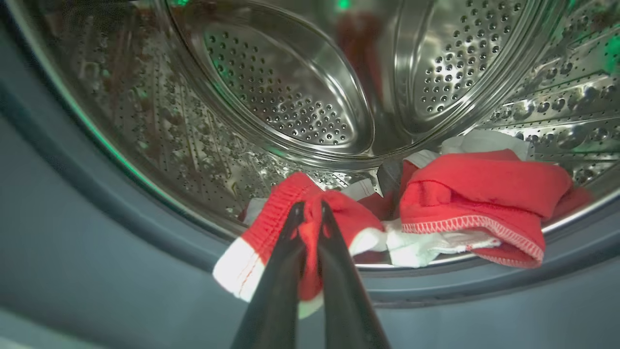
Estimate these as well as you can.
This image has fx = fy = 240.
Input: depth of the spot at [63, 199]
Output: 4.4 inches.
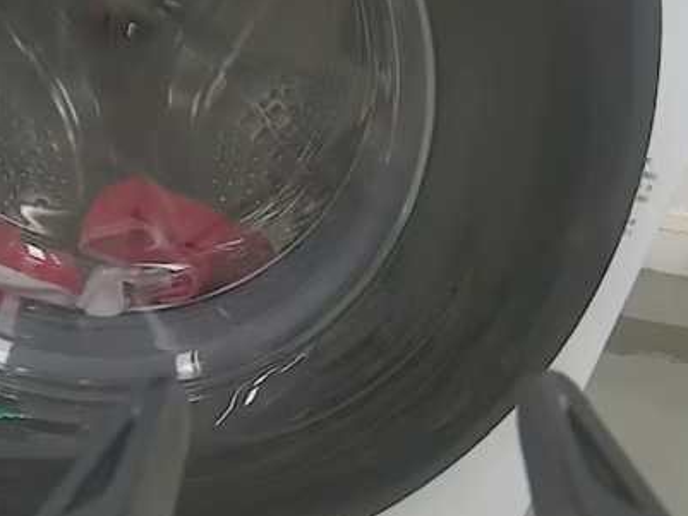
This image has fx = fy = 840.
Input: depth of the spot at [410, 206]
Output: 16.2 inches.
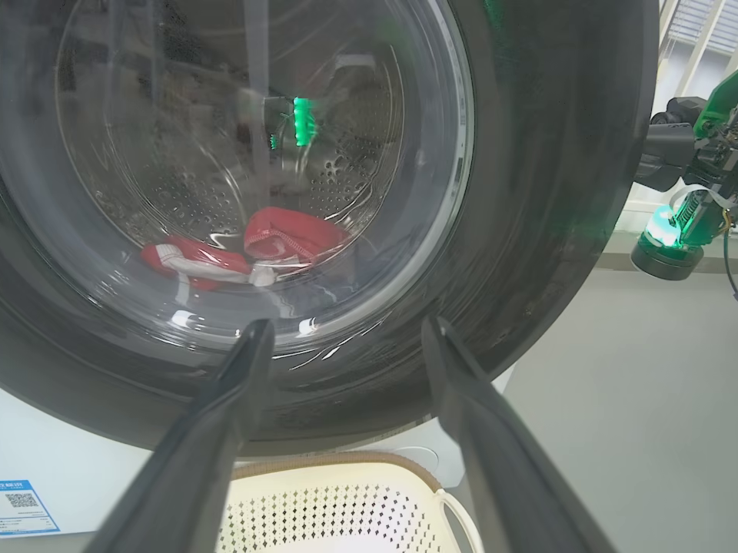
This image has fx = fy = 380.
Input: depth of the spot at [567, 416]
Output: 29.5 inches.
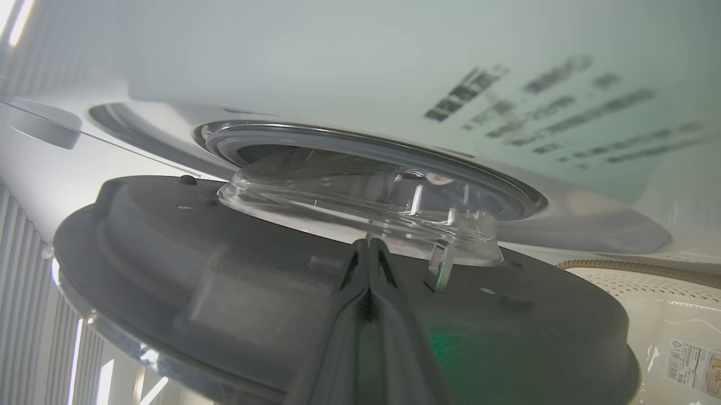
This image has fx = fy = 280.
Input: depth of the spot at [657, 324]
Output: 13.4 inches.
